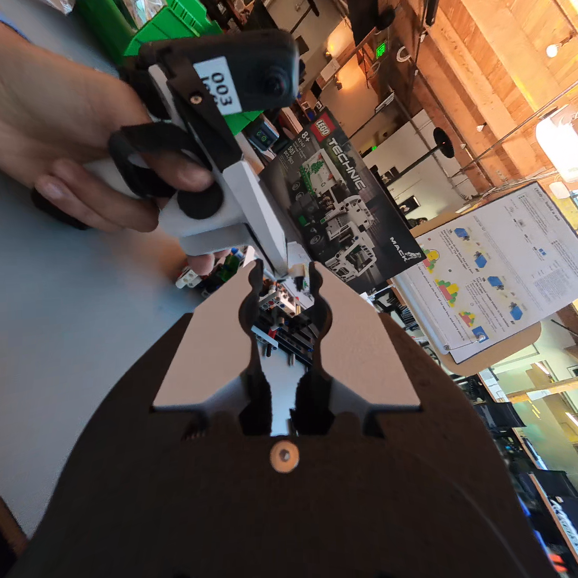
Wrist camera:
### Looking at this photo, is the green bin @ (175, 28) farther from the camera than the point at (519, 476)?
no

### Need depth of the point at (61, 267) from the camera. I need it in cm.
Looks like 15.3 centimetres.

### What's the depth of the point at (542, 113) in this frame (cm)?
I'd say 337.3 centimetres.

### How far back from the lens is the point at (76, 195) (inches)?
That's 5.7 inches.

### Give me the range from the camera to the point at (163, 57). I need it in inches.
About 5.5 inches.

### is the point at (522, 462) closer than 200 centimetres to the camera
no

